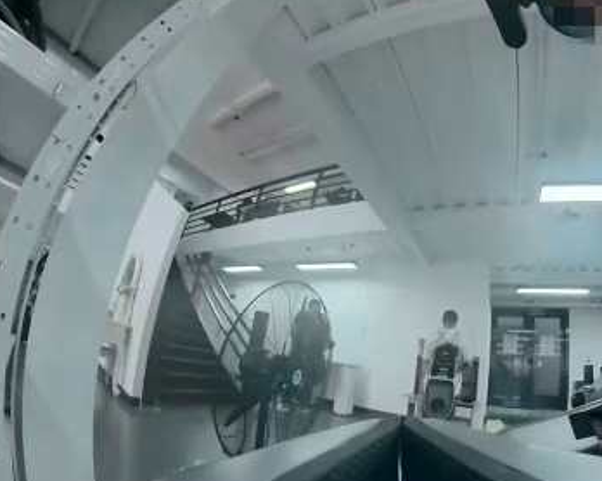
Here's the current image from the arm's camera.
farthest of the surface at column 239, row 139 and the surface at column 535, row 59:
The surface at column 239, row 139.
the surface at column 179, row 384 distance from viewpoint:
2.89 m.
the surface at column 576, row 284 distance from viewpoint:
2.61 m.
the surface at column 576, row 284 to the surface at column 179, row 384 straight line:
6.02 m.
